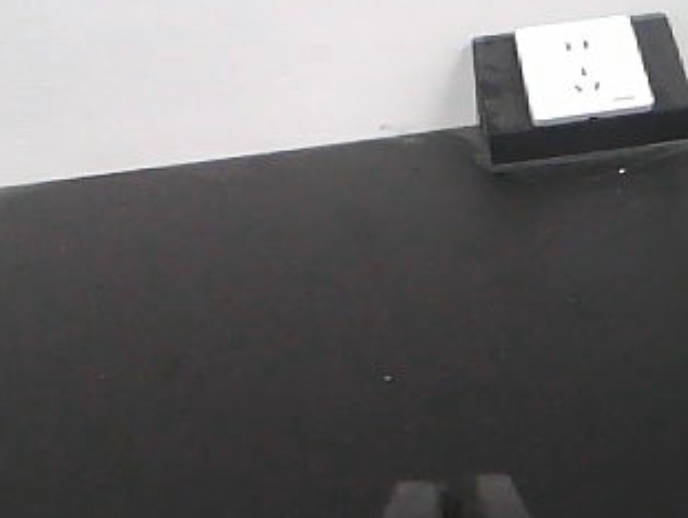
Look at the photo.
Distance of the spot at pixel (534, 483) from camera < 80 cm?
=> Yes.
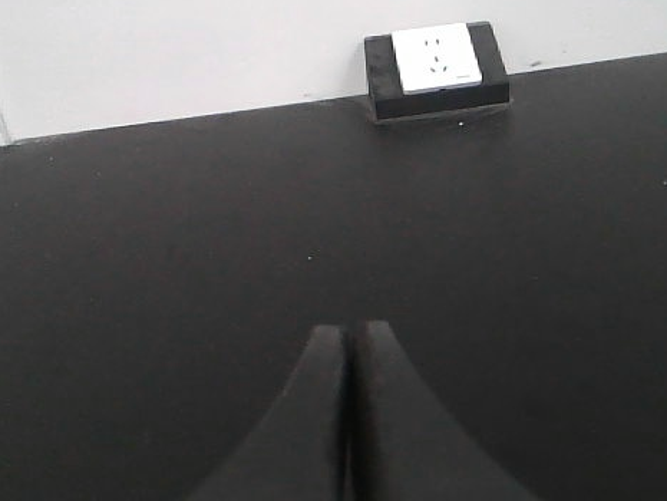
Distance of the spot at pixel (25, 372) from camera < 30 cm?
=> No.
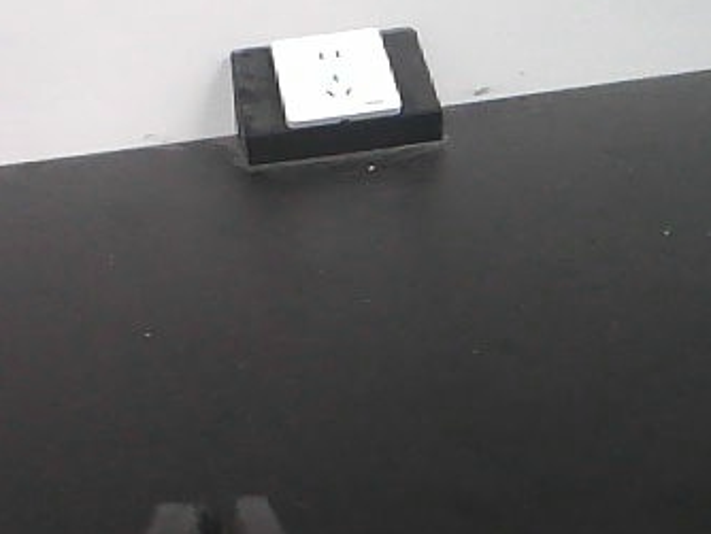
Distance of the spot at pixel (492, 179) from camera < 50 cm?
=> No.
